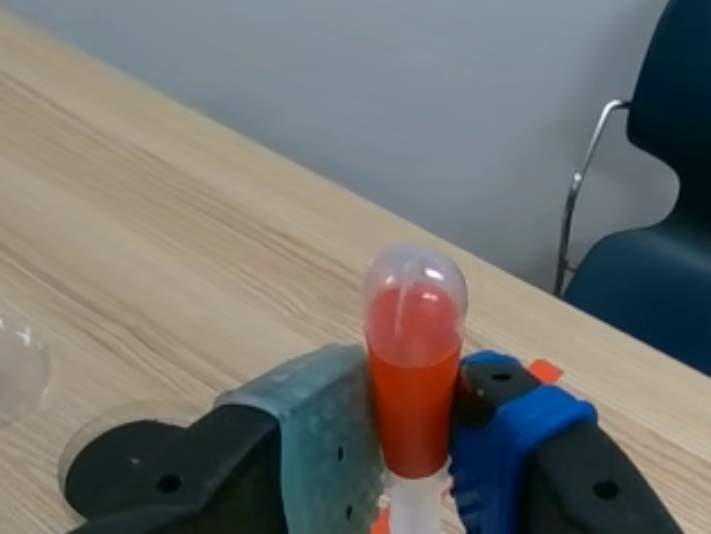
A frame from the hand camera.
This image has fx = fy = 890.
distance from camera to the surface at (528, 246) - 133.6 centimeters
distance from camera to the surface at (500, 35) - 112.9 centimeters
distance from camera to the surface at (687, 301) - 109.4 centimeters
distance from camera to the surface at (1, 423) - 48.8 centimeters
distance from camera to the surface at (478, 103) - 119.3 centimeters
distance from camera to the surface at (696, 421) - 51.9 centimeters
